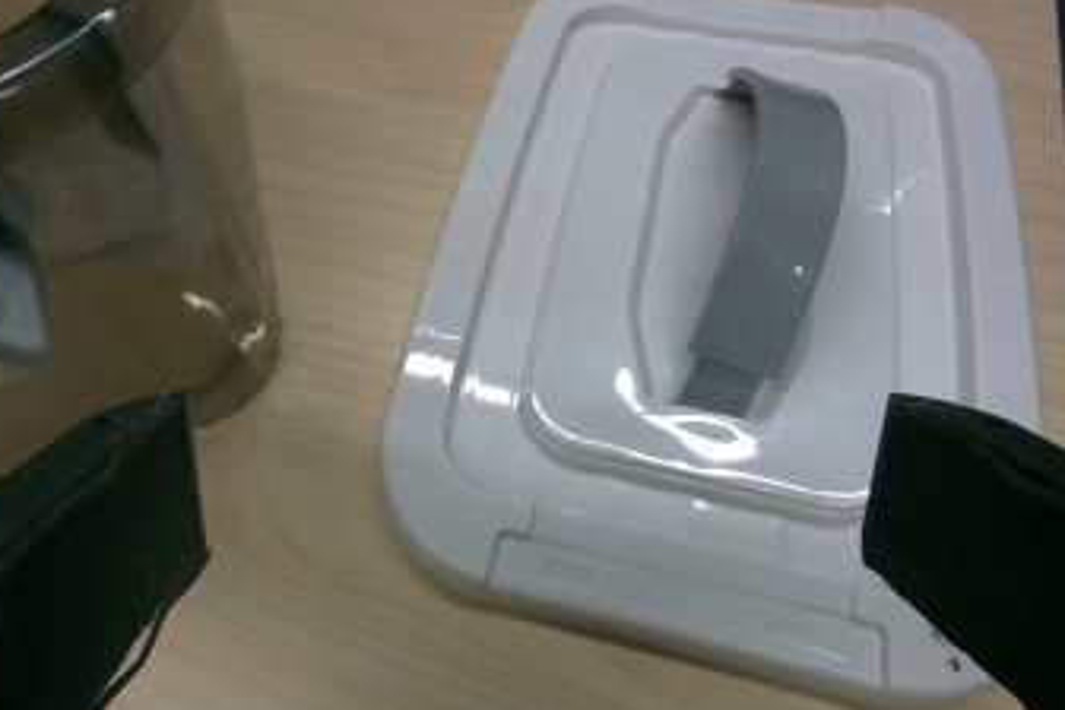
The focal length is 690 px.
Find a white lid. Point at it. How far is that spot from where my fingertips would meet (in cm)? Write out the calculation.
Where the fingertips would meet: pixel (525, 407), depth ≈ 11.2 cm
White lid: pixel (752, 353), depth ≈ 17.8 cm
Forward = object depth - fingertip depth = 17.8 - 11.2 = 6.6 cm
Right of the fingertips ≈ 6.4 cm
Down from the fingertips ≈ -1.0 cm
Straight-line distance = √(forward² + right² + down²) = √(6.6² + 6.4² + (-1.0)²) = 9.2 cm
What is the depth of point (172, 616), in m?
0.177
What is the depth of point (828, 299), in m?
0.208
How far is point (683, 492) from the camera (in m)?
0.180
